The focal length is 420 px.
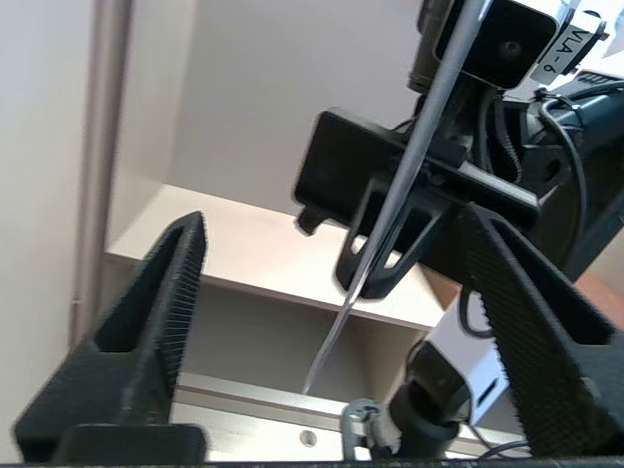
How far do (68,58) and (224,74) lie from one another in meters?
0.66

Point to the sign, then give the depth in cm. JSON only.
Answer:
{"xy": [401, 175], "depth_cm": 19.7}

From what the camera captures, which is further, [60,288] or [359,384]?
[359,384]

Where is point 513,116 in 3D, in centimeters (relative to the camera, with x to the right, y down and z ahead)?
(14.2, -8.3, 30.7)

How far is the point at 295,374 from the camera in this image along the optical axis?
124.3cm

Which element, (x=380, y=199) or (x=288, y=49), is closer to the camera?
(x=380, y=199)

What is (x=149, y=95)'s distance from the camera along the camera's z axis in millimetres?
931

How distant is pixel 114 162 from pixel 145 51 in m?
0.23

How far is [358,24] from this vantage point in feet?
3.96

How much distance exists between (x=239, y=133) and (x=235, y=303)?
56.4 cm

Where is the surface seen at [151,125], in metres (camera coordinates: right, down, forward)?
(-0.389, -0.263, 1.011)

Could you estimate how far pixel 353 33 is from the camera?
121.4cm

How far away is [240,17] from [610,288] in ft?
4.63

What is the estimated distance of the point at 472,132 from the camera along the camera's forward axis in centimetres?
23.6

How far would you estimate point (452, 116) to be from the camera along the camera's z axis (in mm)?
224

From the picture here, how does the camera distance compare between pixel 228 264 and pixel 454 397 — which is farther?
pixel 228 264

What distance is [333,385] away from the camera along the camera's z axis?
124.6 cm

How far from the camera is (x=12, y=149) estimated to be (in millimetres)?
508
